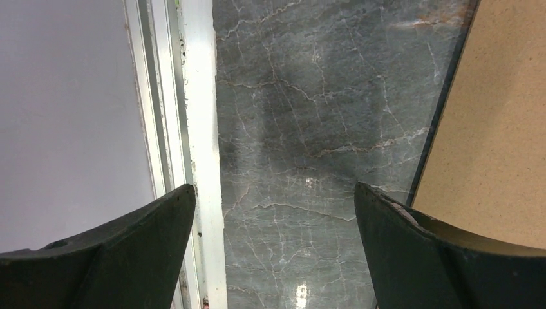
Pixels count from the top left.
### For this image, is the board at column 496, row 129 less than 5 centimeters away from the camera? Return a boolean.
False

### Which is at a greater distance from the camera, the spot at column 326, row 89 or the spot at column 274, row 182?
The spot at column 274, row 182.

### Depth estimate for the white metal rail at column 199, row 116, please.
16.7 centimeters.

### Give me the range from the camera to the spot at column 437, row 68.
12.1 centimeters.

